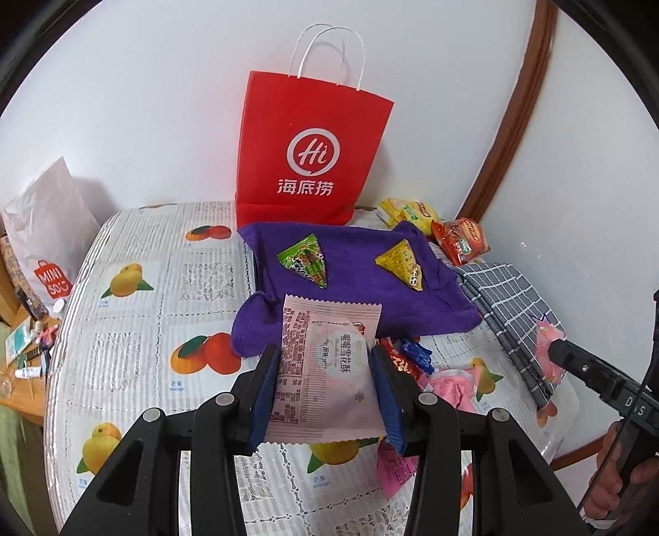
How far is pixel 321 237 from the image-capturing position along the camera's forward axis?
42.9cm

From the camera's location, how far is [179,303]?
28.9cm

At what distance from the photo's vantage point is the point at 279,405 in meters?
0.097

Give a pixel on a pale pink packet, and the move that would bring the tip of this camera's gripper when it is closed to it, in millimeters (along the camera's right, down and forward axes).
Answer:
(325,371), offset (0, 1, -26)

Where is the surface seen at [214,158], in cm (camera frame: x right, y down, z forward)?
(-21.5, -25.0, 41.3)

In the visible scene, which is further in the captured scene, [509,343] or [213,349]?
[509,343]

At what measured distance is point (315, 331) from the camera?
12.2 centimetres

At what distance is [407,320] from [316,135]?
0.980 ft

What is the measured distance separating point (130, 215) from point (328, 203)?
1.325ft

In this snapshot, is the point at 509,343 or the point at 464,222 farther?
the point at 464,222

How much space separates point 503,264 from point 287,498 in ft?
2.174

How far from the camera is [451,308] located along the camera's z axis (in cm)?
39.3

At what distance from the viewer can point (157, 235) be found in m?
0.368

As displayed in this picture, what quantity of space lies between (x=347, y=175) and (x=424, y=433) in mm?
420

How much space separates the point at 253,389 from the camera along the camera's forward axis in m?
0.084

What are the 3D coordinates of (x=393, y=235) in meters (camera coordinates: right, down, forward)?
(0.134, -0.101, 0.474)

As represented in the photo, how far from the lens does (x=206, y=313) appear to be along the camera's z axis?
0.292 meters

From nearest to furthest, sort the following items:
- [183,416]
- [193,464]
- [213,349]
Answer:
1. [193,464]
2. [183,416]
3. [213,349]
